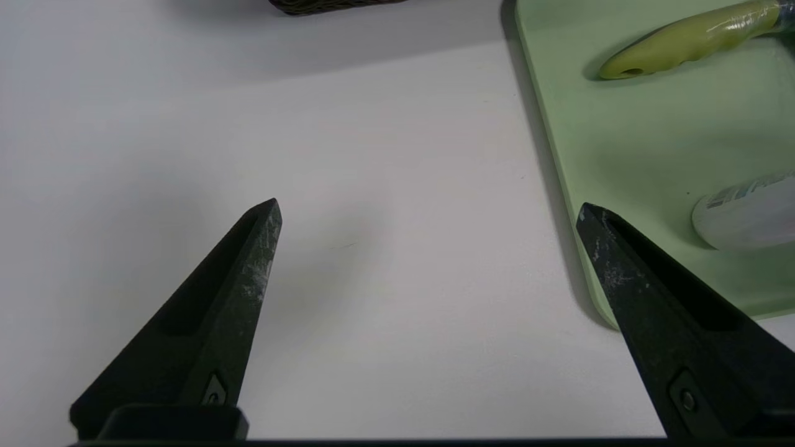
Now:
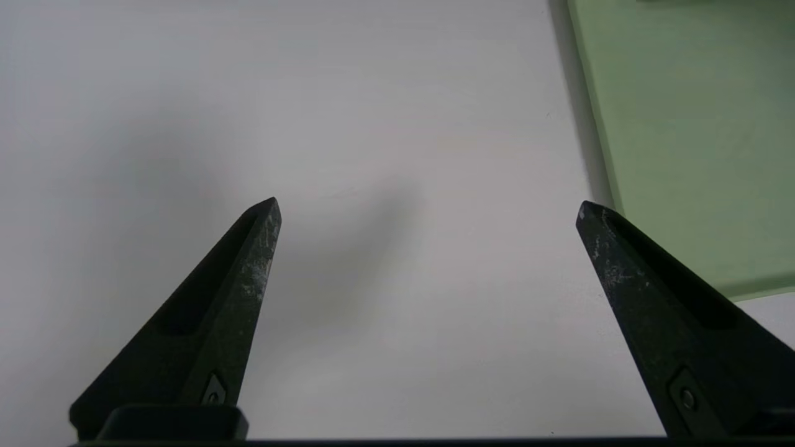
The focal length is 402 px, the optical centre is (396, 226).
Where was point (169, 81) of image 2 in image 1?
[197, 151]
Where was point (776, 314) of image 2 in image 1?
hidden
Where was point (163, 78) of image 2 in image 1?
[193, 149]
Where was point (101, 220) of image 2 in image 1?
[136, 272]
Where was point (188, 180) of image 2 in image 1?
[213, 236]
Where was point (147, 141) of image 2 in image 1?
[178, 203]
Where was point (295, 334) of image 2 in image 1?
[305, 370]
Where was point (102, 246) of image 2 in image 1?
[136, 295]
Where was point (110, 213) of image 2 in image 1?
[145, 266]
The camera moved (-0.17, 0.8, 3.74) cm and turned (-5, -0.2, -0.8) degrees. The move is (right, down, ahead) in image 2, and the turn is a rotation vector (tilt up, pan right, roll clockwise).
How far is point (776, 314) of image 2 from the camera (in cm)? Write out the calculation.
In image 1: hidden, so can't triangulate
Depth by eye ~ 22.0 cm
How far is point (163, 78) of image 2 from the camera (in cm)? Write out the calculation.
In image 1: (193, 149)
Lens distortion: small
Corrected for the turn = (193, 149) rotated by (5, 0.2, 0.8) degrees = (192, 109)
Disparity in y = 109 - 78 = 31 px
Pixels from centre = 109 - 226 = -117 px
Depth = (focal length * move down - pixels from centre * move ahead) / disparity = (402 * 0.8 - (-117) * 3.74) / 31 = (321.6 - (-437.58)) / 31 = 759.18 / 31 = 24.5 cm
